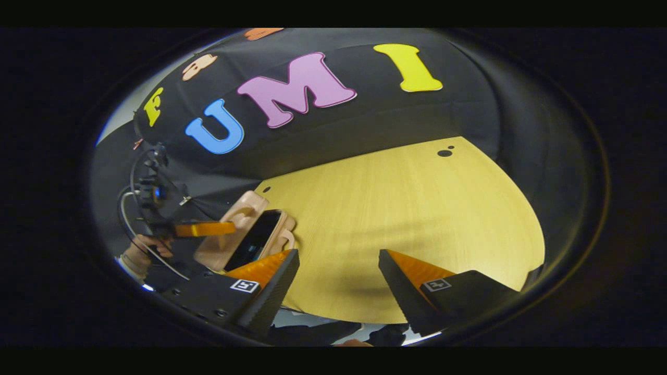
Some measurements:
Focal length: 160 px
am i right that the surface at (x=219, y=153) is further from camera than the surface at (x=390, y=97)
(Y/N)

Y

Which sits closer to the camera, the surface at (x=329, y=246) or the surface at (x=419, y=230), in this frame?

The surface at (x=419, y=230)

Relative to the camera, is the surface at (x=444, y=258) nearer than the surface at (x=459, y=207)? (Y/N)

Y

